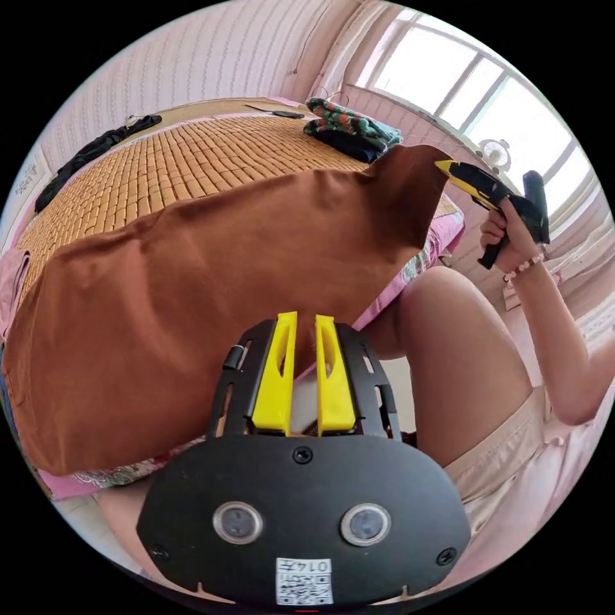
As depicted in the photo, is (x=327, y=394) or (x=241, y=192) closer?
(x=327, y=394)

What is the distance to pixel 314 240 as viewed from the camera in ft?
0.768

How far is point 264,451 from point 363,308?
8.06 inches

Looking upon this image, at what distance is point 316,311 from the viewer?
0.662ft

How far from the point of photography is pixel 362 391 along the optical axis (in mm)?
72

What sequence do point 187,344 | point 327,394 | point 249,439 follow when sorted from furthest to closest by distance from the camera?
point 187,344, point 327,394, point 249,439

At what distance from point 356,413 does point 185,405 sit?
0.495 feet

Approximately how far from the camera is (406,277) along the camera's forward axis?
1.080ft

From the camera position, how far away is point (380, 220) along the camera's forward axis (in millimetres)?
299

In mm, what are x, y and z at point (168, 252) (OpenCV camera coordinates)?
(-167, -72, 166)

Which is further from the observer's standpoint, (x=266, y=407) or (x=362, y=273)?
(x=362, y=273)

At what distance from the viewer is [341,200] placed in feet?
0.932

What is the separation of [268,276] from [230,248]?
2.26 inches

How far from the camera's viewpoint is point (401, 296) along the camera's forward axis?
0.322 metres

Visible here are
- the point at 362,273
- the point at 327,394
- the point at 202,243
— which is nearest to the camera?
the point at 327,394

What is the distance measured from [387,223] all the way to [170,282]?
14.12 inches

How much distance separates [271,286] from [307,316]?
51 mm

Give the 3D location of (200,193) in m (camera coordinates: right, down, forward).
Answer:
(-0.193, -0.211, 0.239)

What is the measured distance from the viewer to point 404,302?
312 mm

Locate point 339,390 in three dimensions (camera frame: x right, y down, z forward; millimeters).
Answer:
(13, 33, 73)

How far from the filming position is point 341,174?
11.97 inches

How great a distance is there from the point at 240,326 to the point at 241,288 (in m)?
0.041

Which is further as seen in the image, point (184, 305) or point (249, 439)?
point (184, 305)
